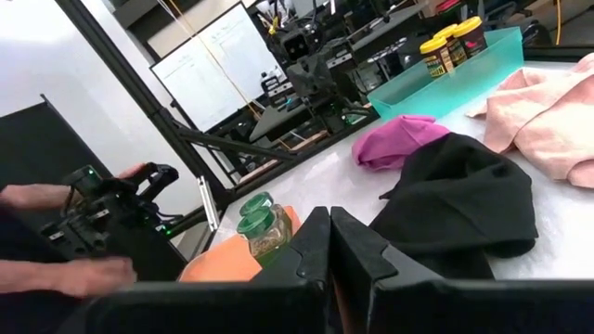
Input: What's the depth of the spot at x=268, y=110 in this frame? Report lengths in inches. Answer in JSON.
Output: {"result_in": 56.7}
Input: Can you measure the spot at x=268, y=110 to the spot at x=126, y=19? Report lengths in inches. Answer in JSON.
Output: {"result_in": 100.0}
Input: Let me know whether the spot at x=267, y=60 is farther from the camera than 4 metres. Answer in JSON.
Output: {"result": false}
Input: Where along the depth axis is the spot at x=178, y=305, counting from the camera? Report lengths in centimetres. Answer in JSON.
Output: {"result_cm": 3.5}
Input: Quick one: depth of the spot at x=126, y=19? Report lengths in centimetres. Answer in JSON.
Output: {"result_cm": 299.5}
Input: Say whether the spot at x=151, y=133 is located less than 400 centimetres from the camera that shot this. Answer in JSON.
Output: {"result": true}
